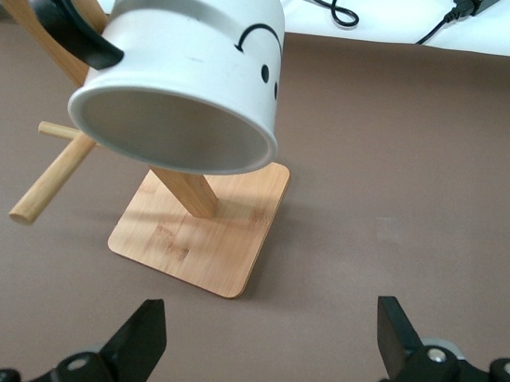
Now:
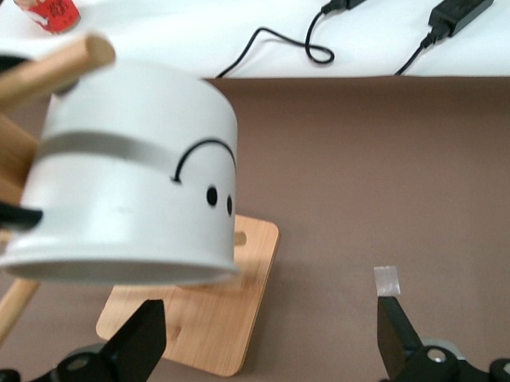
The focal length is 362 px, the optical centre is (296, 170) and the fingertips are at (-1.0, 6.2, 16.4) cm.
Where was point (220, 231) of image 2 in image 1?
[268, 106]
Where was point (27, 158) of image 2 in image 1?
[98, 24]
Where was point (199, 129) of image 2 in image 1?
[260, 15]
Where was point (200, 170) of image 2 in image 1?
[258, 47]
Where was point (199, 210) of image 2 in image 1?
[255, 80]
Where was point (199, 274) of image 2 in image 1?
[239, 156]
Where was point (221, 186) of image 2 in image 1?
[272, 69]
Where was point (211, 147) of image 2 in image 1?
[268, 33]
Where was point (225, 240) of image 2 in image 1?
[271, 116]
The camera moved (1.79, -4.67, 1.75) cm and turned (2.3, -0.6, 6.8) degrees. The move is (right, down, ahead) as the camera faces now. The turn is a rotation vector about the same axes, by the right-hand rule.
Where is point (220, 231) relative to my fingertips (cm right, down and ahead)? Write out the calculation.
Match in image 1: (268, 106)
Lens distortion: small
Corrected for the turn = (268, 106) rotated by (-2.3, 0.6, -6.8) degrees = (265, 124)
Parallax in y = 124 − 231 = -107 px
Pixels from centre = 124 − 170 = -46 px
Depth = (focal length × move down − pixels from centre × move ahead) ÷ parallax = (362 × (-4.67) − (-46) × 1.75) ÷ (-107) = (-1690.54 − (-80.5)) ÷ (-107) = -1610.04 ÷ (-107) = 15.0 cm
Right of the camera = (x − centre x) × depth ÷ focal length = (220 − 296) × 15.0 ÷ 362 = -3.1 cm
Down from the camera = (y − centre y) × depth ÷ focal length = (231 − 170) × 15.0 ÷ 362 = 2.5 cm
Offset = (right, down, depth) − fingertips = (-3.1, 2.5, 15.0) − (-1.0, 6.2, 16.4) = (-2.1, -3.7, -1.4) cm
Between the fingers? no
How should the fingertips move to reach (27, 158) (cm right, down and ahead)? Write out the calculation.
Match in image 1: (98, 24)
Lens distortion: small
Corrected for the turn = (98, 24) rotated by (-2.3, 0.6, -6.8) degrees = (91, 65)
Parallax in y = 65 − 158 = -93 px
Pixels from centre = 65 − 170 = -105 px
Depth = (focal length × move down − pixels from centre × move ahead) ÷ parallax = (362 × (-4.67) − (-105) × 1.75) ÷ (-93) = (-1690.54 − (-183.75)) ÷ (-93) = -1506.79 ÷ (-93) = 16.2 cm
Right of the camera ≈ -12.2 cm
Down from the camera ≈ -0.5 cm
Offset = (right, down, depth) − fingertips = (-12.2, -0.5, 16.2) − (-1.0, 6.2, 16.4) = (-11.2, -6.7, -0.2) cm
Between the fingers? no
